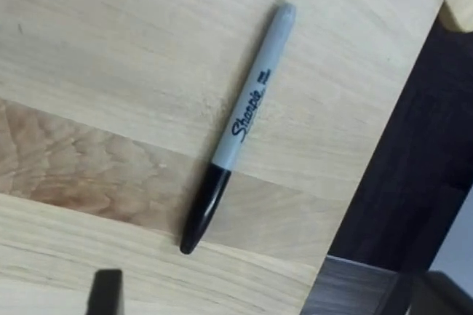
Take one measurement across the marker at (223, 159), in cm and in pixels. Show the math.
Real size ≈ 13.6 cm
Edge pixels: (184, 252), (290, 4)
Size in pixels = sqrt((290 - 184)^2 + (252 - 4)^2) = 270 px
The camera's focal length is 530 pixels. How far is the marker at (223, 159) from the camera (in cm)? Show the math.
Distance from the camera = focal length * real size / size in pixels = 530 * 13.6 / 270 = 26.7 cm
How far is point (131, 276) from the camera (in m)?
0.293
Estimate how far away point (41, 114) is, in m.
0.244
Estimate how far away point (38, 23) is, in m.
0.230
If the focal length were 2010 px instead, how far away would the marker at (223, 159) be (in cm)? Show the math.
Distance from the camera = focal length * real size / size in pixels = 2010 * 13.6 / 270 = 101.2 cm
